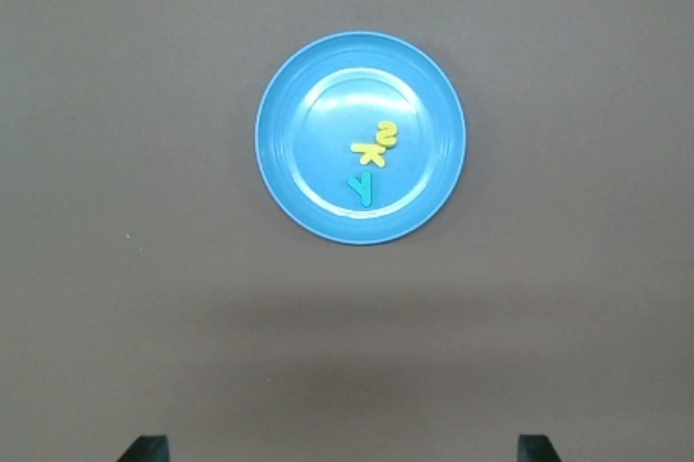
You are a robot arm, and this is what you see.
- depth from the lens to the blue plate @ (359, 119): 22.3 in
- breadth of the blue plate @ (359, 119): 7.8 in
